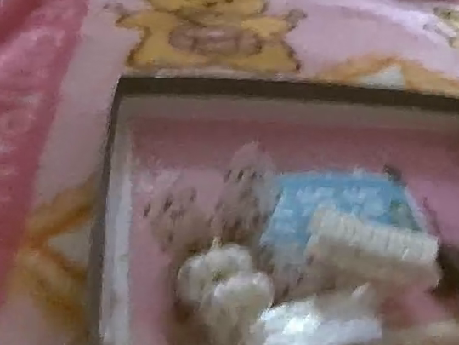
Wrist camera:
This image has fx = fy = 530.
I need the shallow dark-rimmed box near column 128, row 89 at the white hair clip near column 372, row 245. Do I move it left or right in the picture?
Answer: right
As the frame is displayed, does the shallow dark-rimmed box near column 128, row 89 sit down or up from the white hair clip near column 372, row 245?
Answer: up
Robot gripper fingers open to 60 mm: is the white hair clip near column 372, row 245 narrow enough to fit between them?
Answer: Yep
